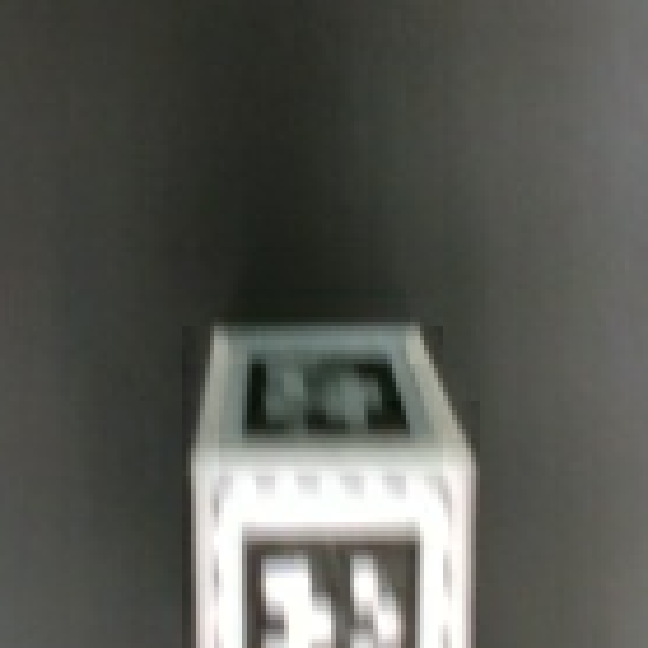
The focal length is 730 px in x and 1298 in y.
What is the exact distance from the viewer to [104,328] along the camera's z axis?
10.8 centimetres

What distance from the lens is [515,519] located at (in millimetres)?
117

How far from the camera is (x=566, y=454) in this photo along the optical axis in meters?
0.116

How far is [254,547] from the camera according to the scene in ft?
0.264

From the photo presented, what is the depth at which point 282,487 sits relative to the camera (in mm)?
80

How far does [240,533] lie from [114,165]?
4.2 centimetres

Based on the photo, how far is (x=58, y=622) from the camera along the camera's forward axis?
0.371 feet

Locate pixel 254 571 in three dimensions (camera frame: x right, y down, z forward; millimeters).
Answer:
(-8, 15, 81)

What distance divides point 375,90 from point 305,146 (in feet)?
0.036

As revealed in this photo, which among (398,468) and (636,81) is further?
(636,81)

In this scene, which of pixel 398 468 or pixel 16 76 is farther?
pixel 16 76

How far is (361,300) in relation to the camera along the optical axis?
0.363 feet

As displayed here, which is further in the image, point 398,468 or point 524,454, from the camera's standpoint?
point 524,454

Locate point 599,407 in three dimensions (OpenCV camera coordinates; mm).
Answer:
(43, 7, 116)

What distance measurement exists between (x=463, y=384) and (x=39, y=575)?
0.067 m

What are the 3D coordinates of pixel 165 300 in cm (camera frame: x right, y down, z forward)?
(-2.3, -0.2, 10.8)

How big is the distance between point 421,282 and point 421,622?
0.036m

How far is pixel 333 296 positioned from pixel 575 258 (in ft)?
0.120

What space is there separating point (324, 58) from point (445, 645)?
50 mm

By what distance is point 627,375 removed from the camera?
0.115 m

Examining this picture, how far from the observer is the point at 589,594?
119mm
